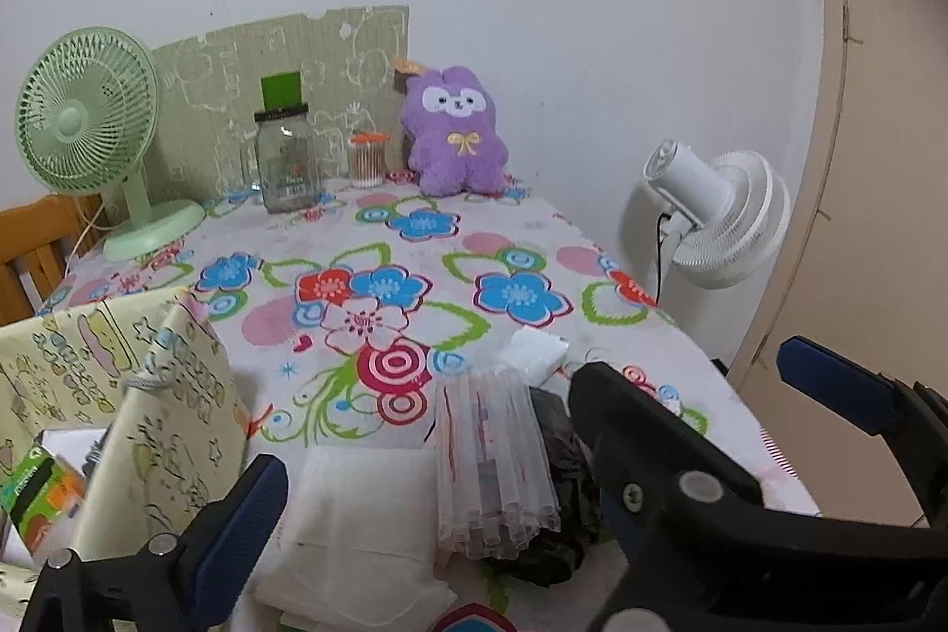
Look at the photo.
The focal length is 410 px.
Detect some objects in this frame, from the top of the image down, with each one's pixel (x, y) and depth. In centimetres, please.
- purple plush toy: [449, 119], 49.9 cm
- clear glass jar: [282, 151], 45.5 cm
- toothpick container: [367, 161], 54.5 cm
- white electric fan: [727, 215], 56.2 cm
- white tissue: [537, 353], 25.5 cm
- clear plastic straw bundle: [496, 492], 14.8 cm
- black plastic bag: [552, 557], 14.8 cm

